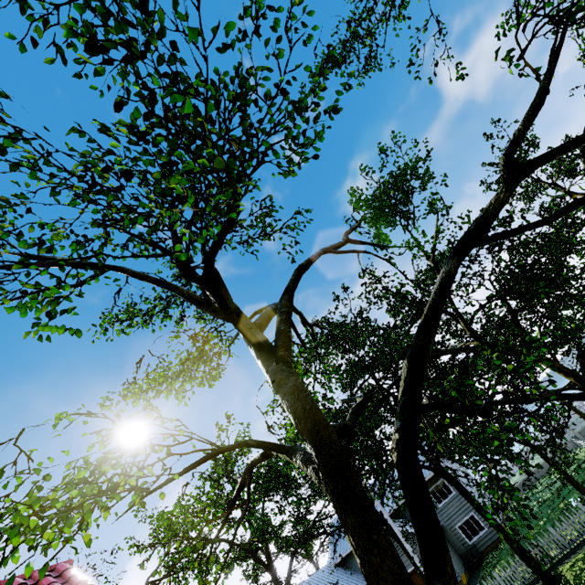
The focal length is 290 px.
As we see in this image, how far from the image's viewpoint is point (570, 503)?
19750mm

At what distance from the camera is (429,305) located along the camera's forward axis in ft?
10.2

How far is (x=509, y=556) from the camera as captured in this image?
1977cm

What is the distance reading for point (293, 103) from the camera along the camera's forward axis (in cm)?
410

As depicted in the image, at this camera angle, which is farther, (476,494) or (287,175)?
(476,494)

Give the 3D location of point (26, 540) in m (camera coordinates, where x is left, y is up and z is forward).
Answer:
(2.51, -2.35, 2.77)

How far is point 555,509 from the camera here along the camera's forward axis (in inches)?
815

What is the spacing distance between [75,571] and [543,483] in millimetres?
38694

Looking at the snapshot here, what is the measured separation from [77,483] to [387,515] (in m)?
18.8

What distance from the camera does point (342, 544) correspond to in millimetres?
29953

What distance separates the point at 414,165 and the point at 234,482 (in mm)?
10833

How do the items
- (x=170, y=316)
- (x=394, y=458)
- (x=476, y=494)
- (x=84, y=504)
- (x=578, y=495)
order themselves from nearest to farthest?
(x=394, y=458) < (x=84, y=504) < (x=170, y=316) < (x=578, y=495) < (x=476, y=494)

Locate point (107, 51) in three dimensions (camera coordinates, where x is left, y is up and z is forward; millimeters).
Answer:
(1777, 2313, 2809)

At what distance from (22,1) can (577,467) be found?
39275mm

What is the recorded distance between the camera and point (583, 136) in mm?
2979

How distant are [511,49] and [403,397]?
449 centimetres

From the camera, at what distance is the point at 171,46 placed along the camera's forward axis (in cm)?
218

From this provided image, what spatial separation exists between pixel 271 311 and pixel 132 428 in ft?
10.4

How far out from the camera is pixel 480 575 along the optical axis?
21.4m

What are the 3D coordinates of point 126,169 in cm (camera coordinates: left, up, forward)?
(142, 105, 250)

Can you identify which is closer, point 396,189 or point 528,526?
point 528,526

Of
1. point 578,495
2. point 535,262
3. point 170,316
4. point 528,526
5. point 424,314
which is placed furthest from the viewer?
point 578,495

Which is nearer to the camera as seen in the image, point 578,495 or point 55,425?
point 55,425
